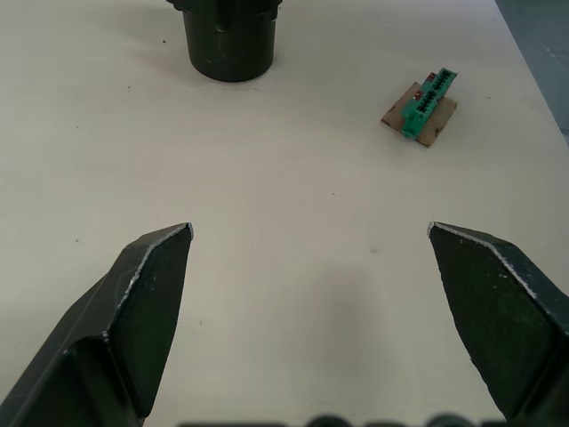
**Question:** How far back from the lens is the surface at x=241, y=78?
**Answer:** approximately 18.9 centimetres

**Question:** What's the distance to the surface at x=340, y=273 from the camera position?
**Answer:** approximately 13.3 centimetres

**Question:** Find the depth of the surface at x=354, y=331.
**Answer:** approximately 12.1 centimetres

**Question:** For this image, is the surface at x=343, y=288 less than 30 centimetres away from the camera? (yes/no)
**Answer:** yes

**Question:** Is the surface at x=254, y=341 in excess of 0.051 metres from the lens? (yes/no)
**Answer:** yes

